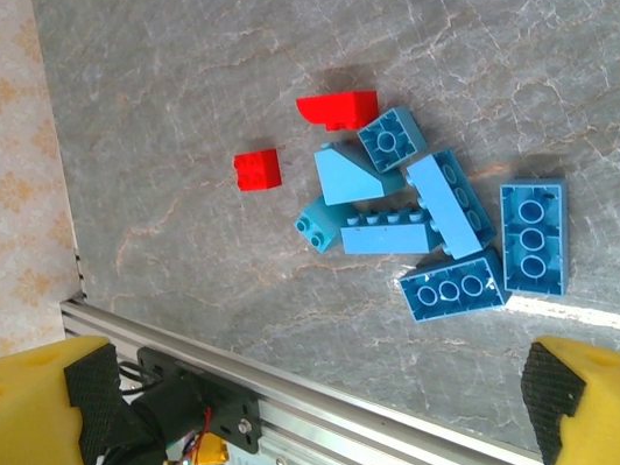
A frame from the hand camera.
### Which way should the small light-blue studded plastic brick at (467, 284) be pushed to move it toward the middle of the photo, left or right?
Left.

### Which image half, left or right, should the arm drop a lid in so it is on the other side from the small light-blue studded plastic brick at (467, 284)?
Left.

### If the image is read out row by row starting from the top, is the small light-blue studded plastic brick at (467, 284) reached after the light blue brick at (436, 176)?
Yes.

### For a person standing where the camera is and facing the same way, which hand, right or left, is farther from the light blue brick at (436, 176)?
Left.

